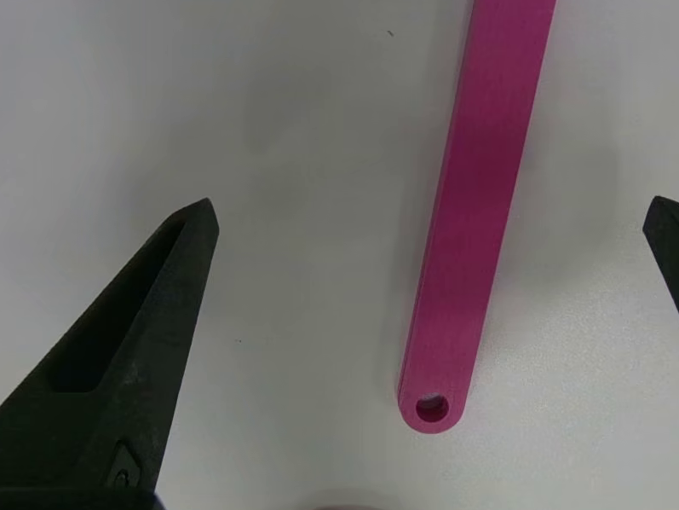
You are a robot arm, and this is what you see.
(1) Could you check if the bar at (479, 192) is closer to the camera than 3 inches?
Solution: No.
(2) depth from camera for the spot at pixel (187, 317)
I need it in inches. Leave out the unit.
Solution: 4.2
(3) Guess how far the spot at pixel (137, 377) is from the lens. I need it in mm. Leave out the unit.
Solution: 84
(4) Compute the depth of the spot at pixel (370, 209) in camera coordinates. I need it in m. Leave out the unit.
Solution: 0.145
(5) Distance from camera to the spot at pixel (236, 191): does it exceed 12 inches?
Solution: No.
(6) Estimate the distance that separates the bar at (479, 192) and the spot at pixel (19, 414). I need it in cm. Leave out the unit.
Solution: 10.2
